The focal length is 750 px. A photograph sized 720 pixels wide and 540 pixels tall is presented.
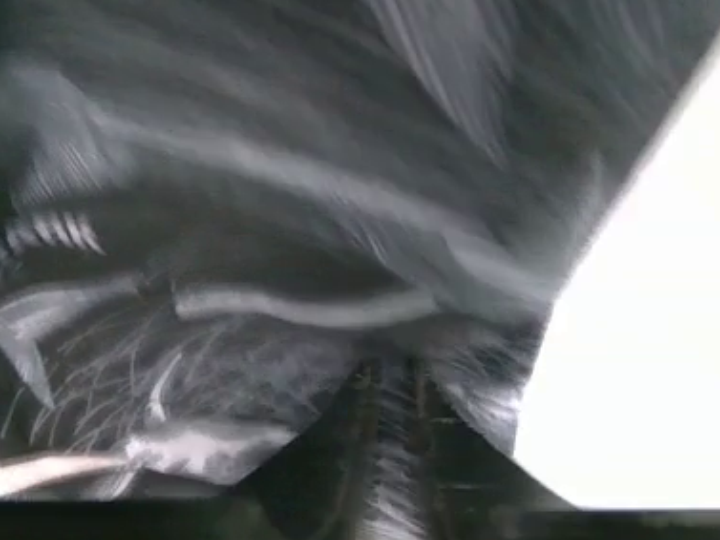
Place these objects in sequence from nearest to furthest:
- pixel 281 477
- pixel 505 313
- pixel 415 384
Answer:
pixel 281 477 < pixel 415 384 < pixel 505 313

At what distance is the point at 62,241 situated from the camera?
0.146m

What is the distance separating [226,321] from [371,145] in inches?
1.85

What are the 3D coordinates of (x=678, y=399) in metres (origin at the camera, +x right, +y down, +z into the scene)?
(0.066, 0.027, 0.148)

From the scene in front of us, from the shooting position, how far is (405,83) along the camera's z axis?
0.426ft

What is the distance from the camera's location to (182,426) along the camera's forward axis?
15.8cm

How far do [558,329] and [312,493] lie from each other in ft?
0.268

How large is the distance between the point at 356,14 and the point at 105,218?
61 mm

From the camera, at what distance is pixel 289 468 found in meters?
0.089

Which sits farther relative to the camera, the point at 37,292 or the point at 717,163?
the point at 37,292

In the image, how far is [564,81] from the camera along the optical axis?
128 mm

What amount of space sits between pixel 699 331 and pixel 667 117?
44 millimetres

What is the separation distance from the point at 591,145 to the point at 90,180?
0.306 feet

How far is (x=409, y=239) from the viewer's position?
14.1 centimetres

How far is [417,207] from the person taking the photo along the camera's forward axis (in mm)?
138

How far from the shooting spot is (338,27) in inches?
5.00

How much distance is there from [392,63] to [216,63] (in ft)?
0.101

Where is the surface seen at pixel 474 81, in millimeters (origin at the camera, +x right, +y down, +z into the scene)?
(20, -33, 129)

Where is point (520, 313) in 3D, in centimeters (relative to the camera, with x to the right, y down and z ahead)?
(3.2, 0.9, 14.6)

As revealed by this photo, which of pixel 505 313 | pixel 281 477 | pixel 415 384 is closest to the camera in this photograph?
pixel 281 477

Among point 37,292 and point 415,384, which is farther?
point 37,292

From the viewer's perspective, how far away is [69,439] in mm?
159

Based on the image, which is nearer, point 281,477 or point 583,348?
point 281,477
